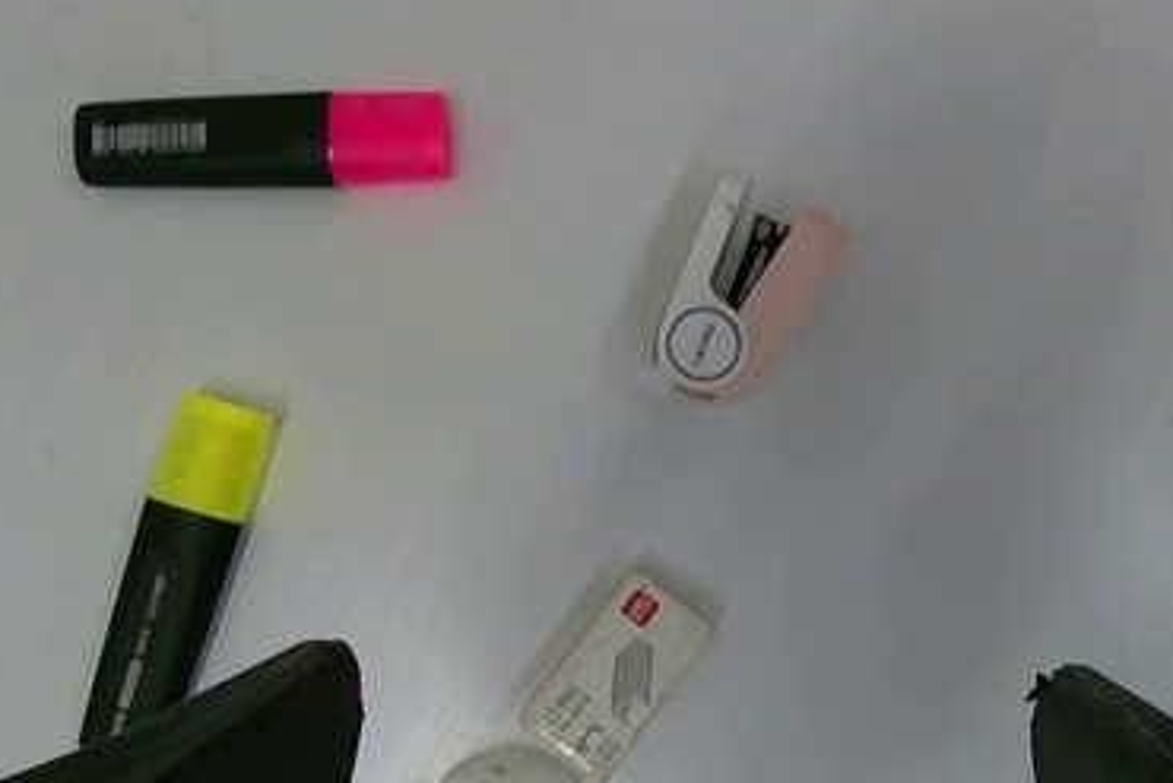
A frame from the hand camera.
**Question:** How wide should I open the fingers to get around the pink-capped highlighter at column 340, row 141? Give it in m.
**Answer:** Approximately 0.025 m.

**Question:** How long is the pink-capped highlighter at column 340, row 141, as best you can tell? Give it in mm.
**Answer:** I'd say 106 mm.

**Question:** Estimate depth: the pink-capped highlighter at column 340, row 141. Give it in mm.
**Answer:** Roughly 351 mm from the viewpoint.

